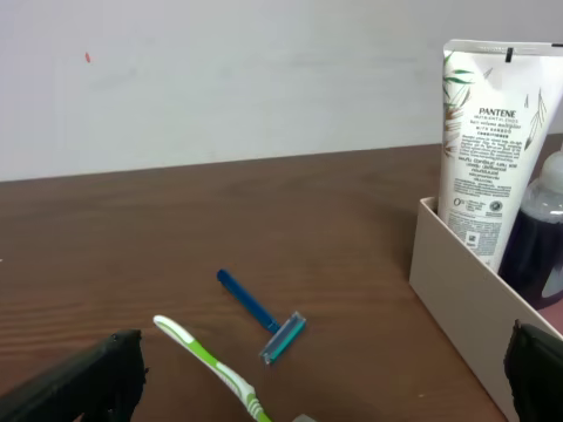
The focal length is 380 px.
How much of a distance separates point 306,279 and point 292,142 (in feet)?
0.977

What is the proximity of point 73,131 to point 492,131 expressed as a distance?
557 mm

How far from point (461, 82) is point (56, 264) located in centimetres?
41.8

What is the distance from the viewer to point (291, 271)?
380 mm

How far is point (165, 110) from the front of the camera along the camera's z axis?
569 mm

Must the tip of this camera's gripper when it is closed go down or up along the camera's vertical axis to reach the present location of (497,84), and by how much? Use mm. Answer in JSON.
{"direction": "up", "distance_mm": 112}

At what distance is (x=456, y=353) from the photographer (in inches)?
11.03

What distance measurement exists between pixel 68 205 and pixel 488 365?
51.9 centimetres

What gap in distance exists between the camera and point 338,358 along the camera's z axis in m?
0.288

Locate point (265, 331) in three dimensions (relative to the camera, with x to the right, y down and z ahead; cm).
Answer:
(-1.2, 10.0, 31.8)

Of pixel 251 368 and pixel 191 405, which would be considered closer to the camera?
pixel 191 405

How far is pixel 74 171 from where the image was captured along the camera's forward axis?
609 millimetres

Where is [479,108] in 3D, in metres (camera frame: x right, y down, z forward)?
(0.127, -0.066, 0.232)

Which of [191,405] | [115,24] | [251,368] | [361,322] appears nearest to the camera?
[191,405]

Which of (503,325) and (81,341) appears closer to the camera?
(503,325)

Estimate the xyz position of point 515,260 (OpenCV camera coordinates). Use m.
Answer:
(0.187, 0.040, 0.287)

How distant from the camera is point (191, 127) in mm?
584

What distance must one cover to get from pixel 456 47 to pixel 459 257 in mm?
136

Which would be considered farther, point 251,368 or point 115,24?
point 115,24

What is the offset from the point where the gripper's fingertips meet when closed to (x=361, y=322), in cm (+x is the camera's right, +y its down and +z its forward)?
(6.0, 6.0, 22.1)

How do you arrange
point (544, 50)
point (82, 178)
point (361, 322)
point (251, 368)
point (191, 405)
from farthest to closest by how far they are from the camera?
point (82, 178) → point (361, 322) → point (251, 368) → point (191, 405) → point (544, 50)

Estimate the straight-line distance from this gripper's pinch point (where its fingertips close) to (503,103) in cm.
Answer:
20.7

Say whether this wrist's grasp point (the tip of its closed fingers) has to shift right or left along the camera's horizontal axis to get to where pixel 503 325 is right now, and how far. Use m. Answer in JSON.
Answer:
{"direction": "right", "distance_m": 0.123}

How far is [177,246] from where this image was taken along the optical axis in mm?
431

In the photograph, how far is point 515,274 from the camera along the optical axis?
29.2cm

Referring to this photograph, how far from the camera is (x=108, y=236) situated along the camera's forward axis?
0.458 meters

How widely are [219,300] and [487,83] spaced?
0.275 metres
